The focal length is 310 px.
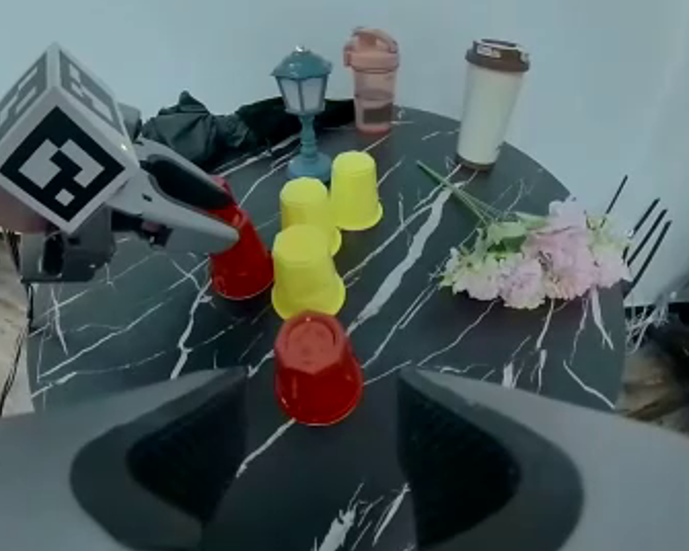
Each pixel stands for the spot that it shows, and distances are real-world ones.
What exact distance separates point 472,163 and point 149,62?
81.9 centimetres

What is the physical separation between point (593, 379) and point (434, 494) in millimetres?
264

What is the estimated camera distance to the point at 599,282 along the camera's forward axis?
276mm

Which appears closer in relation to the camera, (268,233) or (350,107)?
(268,233)

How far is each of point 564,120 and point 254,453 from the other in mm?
900

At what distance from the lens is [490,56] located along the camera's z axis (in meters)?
0.324

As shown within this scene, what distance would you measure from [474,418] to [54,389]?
14.77 inches

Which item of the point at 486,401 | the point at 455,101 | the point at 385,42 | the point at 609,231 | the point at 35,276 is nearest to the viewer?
the point at 486,401

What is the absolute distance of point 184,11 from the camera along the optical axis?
497 mm

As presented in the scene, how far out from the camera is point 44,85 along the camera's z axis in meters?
0.093

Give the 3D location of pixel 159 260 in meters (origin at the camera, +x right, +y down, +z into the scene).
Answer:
(-0.232, -0.014, 0.352)

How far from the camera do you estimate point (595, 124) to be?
61.9cm

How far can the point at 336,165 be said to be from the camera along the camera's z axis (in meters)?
0.341

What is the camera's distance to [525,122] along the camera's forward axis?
0.651m

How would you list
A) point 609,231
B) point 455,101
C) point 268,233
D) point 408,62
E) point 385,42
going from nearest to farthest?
1. point 609,231
2. point 268,233
3. point 385,42
4. point 408,62
5. point 455,101

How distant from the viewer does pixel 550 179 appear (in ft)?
1.468

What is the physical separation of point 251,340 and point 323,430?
0.106 metres

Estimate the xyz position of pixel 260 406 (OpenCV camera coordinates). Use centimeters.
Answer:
(-6.9, 11.1, 25.1)

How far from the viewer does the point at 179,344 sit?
0.283 m

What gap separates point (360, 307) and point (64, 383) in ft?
1.038

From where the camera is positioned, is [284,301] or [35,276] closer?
[35,276]

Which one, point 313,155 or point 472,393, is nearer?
point 472,393

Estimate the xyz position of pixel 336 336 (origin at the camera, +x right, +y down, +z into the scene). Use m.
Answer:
(-0.005, 0.040, 0.207)
